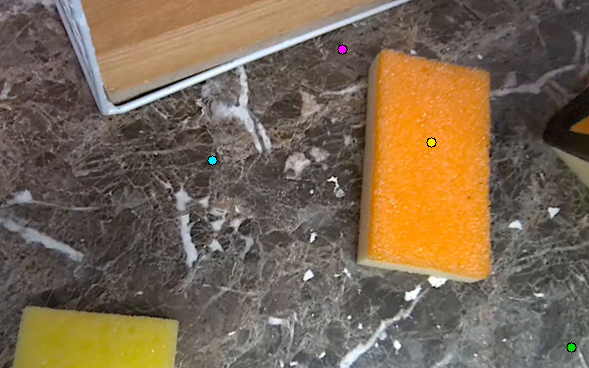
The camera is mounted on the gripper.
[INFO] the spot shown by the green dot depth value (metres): 0.280
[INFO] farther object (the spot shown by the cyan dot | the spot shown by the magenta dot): spot shown by the magenta dot
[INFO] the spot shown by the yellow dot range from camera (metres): 0.275
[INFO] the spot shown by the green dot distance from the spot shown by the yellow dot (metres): 0.140
